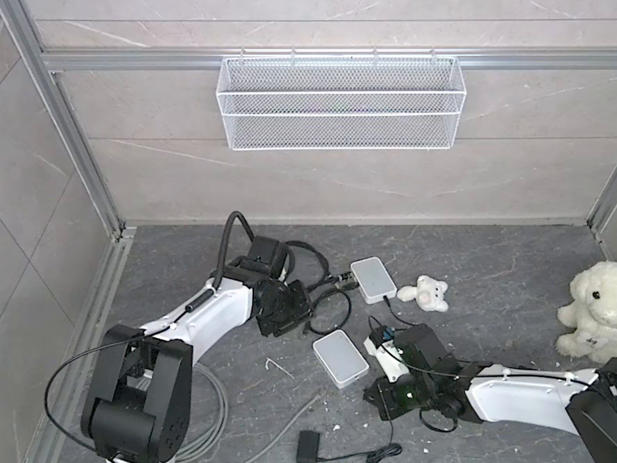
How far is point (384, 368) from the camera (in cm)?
84.2
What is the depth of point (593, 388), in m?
0.527
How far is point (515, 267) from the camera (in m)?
1.155
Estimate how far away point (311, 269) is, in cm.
114.9
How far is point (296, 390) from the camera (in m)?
0.953
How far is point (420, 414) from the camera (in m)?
0.831
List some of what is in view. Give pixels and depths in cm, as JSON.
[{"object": "grey cable bundle", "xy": [225, 412], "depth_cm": 91.0}, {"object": "small white plush toy", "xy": [427, 293], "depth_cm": 105.4}, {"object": "large white plush dog", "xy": [614, 314], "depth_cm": 87.0}]
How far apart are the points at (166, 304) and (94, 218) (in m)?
0.313
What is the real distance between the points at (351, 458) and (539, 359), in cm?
42.6
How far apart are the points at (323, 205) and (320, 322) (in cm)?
32.6
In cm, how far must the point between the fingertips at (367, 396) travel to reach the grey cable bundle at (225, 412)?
25.9
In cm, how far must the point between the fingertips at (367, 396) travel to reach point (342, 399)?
5.0
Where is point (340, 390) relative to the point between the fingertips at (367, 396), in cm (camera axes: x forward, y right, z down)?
2.7, -4.9, -0.4
